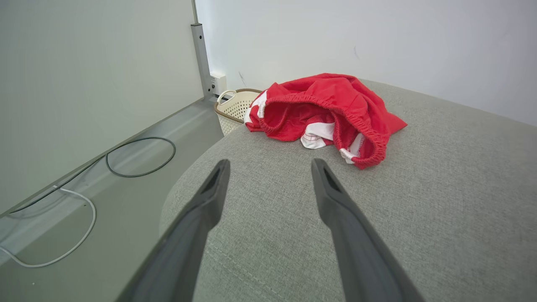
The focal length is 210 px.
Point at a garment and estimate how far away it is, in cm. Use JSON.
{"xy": [321, 109], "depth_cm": 24.4}
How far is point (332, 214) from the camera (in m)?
0.077
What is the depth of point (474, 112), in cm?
29.7
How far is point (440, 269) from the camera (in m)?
0.152
